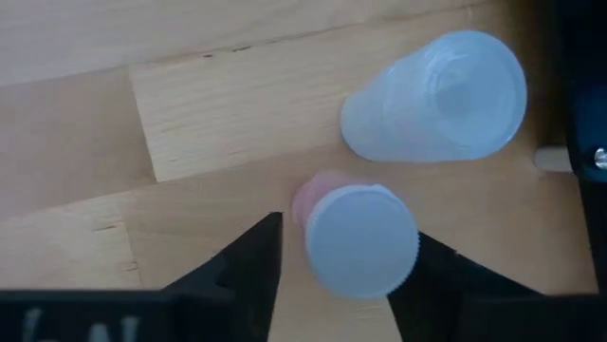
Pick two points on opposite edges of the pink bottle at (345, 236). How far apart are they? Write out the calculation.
Actual size ≈ 2.5 cm
Opposite edges: (306, 251), (411, 214)
Apparent size = √((411 - 306)² + (251 - 214)²) = 111 px
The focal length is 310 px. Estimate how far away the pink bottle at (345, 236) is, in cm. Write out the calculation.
Depth = focal length · actual size / apparent size = 310 · 2.5 / 111 = 7.0 cm
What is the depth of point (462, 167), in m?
0.140
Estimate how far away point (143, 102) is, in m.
0.120
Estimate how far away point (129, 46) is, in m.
0.119
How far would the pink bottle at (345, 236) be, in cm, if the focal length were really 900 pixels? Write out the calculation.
Depth = focal length · actual size / apparent size = 900 · 2.5 / 111 = 20.3 cm
